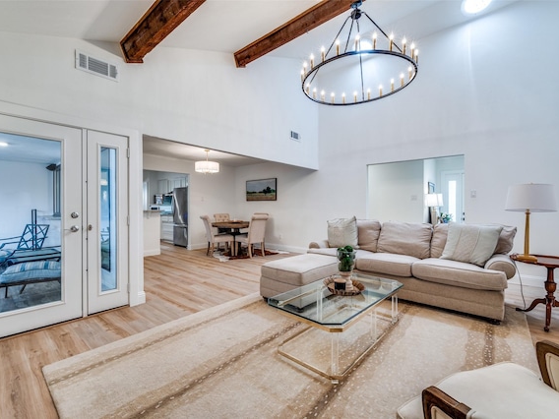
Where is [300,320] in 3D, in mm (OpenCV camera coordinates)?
(140, 747, 1789)

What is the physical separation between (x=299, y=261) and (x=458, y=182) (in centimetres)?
609

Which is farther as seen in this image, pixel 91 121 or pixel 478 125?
pixel 478 125

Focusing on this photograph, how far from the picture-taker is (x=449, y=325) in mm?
2559

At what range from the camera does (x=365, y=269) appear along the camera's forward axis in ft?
11.0

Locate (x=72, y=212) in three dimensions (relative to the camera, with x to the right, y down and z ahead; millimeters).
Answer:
(-2062, 34, 2566)

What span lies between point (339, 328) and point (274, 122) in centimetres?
415

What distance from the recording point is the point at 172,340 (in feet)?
7.20

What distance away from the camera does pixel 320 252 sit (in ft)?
12.5

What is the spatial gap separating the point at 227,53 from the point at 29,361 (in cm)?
429

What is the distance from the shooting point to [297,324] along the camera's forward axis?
98.3 inches

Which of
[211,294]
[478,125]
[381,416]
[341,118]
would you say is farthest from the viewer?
[341,118]

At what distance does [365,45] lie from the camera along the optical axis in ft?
17.7

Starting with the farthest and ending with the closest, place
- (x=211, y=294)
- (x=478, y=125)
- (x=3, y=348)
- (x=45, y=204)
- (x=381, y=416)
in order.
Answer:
1. (x=478, y=125)
2. (x=211, y=294)
3. (x=45, y=204)
4. (x=3, y=348)
5. (x=381, y=416)

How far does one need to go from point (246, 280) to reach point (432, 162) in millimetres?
5737

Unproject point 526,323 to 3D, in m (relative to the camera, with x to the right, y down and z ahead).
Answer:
(2.38, 1.10, 2.64)

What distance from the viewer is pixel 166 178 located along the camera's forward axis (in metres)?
8.45

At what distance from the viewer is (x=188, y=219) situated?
6.81 m

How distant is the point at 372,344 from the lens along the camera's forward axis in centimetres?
215

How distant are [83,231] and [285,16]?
3504mm

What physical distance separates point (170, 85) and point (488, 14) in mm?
4898

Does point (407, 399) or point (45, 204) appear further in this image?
point (45, 204)

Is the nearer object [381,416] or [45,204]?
[381,416]
